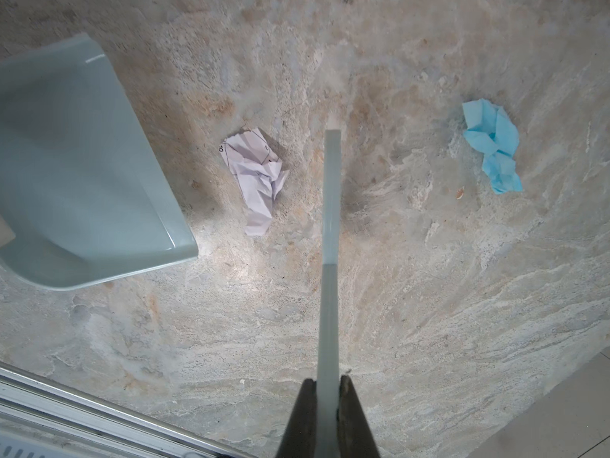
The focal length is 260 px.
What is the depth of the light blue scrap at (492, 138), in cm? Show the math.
Physical size ≈ 8.4 cm
Edges: (472, 101), (521, 190)
Apparent size = √((521 − 472)² + (190 − 101)²) = 102 px
Distance = focal length × physical size / apparent size = 260 × 8.4 / 102 = 21.4 cm
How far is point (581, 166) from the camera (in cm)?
25.1
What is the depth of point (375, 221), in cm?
24.8
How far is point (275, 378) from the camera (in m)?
0.31
